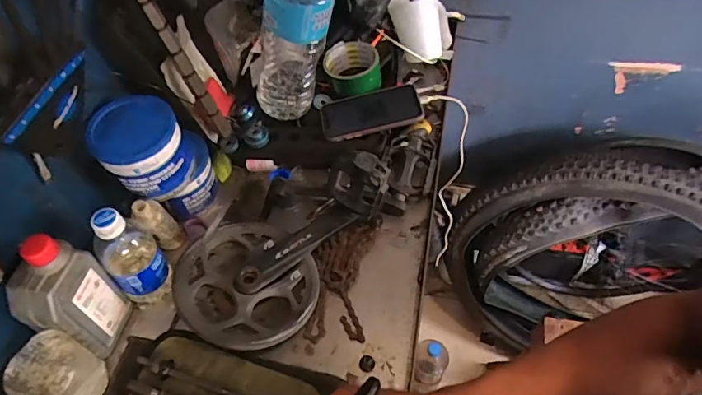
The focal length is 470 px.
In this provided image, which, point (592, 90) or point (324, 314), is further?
point (592, 90)

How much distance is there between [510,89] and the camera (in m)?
1.03

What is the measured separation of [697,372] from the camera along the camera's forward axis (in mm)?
375

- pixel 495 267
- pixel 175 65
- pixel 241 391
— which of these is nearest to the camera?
pixel 241 391

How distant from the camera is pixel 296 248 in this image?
2.056ft

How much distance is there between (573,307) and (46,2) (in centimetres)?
148.5

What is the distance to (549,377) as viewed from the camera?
0.38 metres

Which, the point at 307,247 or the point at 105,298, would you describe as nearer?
the point at 105,298

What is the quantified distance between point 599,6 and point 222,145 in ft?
2.29

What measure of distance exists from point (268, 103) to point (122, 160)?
254mm

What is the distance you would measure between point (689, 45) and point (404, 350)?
79.7 centimetres

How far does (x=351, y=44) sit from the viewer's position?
75.6 cm

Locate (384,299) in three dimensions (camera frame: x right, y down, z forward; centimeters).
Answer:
(4.3, 13.3, 61.7)

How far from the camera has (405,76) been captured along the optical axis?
0.84m

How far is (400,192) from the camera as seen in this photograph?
2.224 feet

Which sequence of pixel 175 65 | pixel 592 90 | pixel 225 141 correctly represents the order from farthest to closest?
1. pixel 592 90
2. pixel 225 141
3. pixel 175 65

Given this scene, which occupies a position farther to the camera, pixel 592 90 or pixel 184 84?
pixel 592 90

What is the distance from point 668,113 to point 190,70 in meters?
0.97

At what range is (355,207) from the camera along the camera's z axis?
2.134 feet

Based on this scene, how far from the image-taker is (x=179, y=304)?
0.56 meters

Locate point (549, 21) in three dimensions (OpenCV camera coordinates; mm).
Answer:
(372, -329, 888)

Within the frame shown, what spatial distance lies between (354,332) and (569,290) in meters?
1.11

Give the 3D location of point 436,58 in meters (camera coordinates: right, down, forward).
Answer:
(0.155, -0.254, 0.861)
